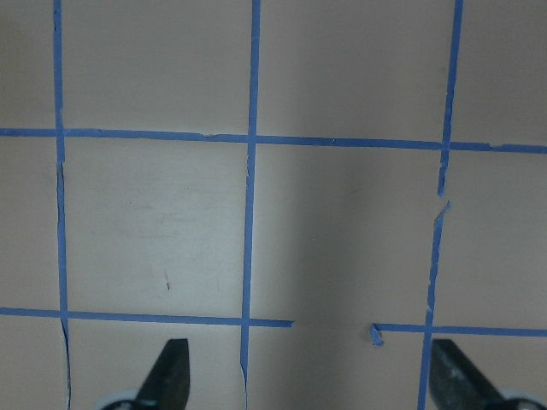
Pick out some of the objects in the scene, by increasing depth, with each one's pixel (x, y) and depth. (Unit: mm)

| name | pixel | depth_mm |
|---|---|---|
| blue tape | [479, 147] | 490 |
| blue tape | [3, 131] | 495 |
| blue tape | [374, 332] | 516 |
| blue tape | [380, 326] | 519 |
| blue tape | [447, 330] | 519 |
| blue tape | [252, 322] | 522 |
| blue tape | [3, 311] | 524 |
| blue tape | [82, 315] | 524 |

